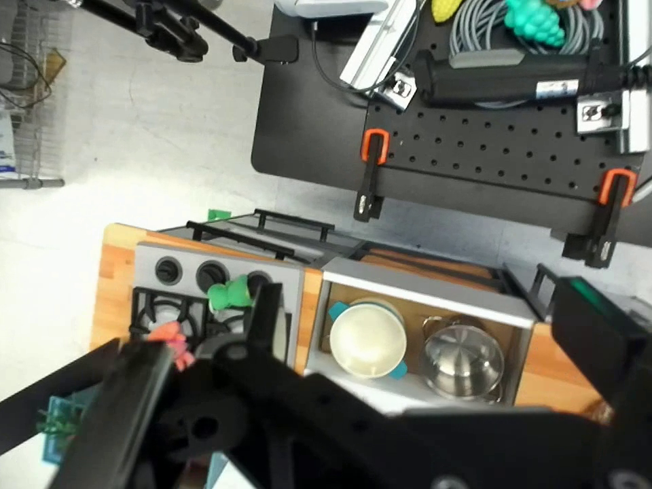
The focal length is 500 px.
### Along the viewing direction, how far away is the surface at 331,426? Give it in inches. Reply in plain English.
In camera coordinates, the surface at 331,426 has a depth of 3.3 inches.

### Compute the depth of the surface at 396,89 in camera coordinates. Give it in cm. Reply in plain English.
In camera coordinates, the surface at 396,89 has a depth of 58.0 centimeters.

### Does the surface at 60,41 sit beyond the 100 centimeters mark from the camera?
Yes.

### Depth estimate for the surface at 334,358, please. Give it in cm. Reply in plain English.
The estimated depth of the surface at 334,358 from the camera is 86.6 centimeters.

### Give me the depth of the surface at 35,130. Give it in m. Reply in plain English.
Measured from the camera, the surface at 35,130 is 1.588 meters away.

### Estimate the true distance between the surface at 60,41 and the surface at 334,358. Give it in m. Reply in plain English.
Taking depth into account, the surface at 60,41 and the surface at 334,358 are 1.329 meters apart.

